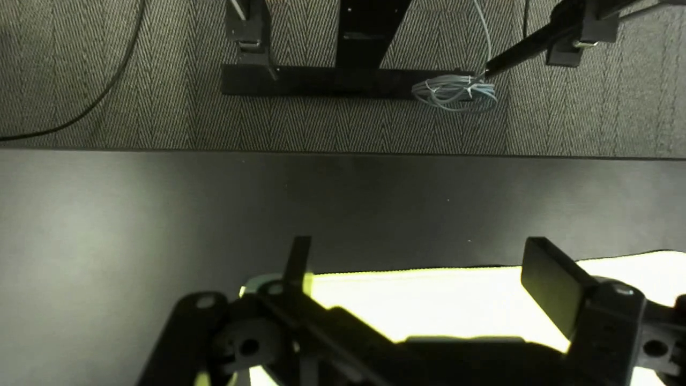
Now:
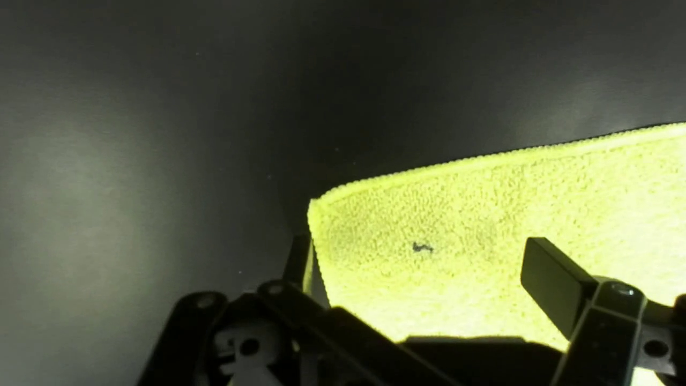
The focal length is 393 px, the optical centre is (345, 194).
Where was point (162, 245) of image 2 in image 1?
[161, 297]
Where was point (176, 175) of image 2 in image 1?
[175, 260]
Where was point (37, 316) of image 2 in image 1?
[84, 329]
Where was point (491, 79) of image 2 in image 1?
[346, 229]
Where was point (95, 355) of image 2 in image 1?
[110, 357]
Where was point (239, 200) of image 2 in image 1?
[207, 277]
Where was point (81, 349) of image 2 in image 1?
[103, 352]
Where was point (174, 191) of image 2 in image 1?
[173, 268]
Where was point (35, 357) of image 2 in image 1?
[76, 354]
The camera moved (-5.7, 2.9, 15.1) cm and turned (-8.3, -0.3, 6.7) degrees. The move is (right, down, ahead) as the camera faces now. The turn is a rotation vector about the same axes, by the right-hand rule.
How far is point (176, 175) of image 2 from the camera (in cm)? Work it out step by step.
Match in image 1: (175, 260)
Lens distortion: small
With the camera's turn undone = (175, 260) rotated by (8.3, 0.3, -6.7) degrees = (186, 221)
Shift in y = 221 - 175 = 46 px
Pixels from centre = 221 - 194 = 27 px
Depth = (focal length × move down - pixels from centre × move ahead) / shift = (393 × 2.9 - 27 × 15.1) / 46 = (1139.7 - 407.7) / 46 = 732 / 46 = 15.9 cm
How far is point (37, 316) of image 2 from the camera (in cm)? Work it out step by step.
Match in image 1: (84, 329)
Lens distortion: small
With the camera's turn undone = (84, 329) rotated by (8.3, 0.3, -6.7) degrees = (111, 295)
Shift in x = 111 - 37 = 74 px
Pixels from centre = 111 - 345 = -234 px
Depth = (focal length × move right - pixels from centre × move ahead) / shift = (393 × (-5.7) - (-234) × 15.1) / 74 = (-2240.1 - (-3533.4)) / 74 = 1293.3 / 74 = 17.5 cm
